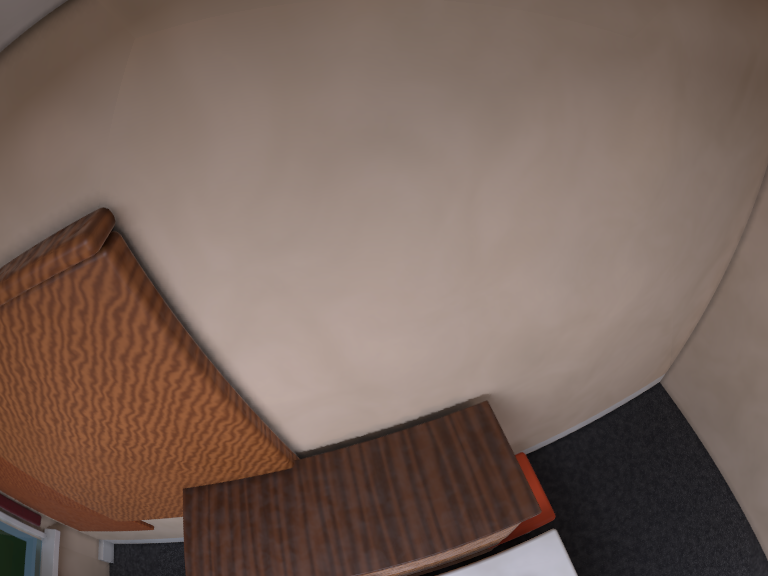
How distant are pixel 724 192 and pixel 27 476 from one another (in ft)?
11.37

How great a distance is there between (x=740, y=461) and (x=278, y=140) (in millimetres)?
3043

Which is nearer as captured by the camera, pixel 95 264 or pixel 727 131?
pixel 95 264

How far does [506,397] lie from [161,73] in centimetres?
158.1

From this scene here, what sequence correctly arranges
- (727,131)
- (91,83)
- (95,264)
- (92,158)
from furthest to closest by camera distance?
(727,131), (95,264), (92,158), (91,83)

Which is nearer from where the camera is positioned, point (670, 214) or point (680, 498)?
point (670, 214)

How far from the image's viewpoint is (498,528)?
964 mm

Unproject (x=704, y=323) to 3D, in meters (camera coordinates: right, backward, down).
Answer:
(2.064, -1.737, 0.229)

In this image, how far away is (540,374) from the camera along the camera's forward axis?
143.0 cm

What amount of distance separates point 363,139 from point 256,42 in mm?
263

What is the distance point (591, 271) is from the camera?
1076mm

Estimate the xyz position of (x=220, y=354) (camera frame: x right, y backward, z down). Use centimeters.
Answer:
(-42.7, -88.9, 17.4)

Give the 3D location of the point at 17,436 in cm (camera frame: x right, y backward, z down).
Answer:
(-132.9, -78.1, 53.9)

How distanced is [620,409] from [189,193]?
9.402ft

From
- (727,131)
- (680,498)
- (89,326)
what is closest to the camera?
(89,326)

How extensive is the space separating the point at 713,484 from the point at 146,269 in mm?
3280

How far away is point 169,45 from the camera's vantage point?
0.43 m

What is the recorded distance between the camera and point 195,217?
642 millimetres

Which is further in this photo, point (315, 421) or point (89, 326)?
point (315, 421)

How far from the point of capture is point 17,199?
1.546 feet

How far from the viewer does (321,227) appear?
737 millimetres

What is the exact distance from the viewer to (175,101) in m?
0.50

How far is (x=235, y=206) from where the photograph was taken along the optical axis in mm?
654
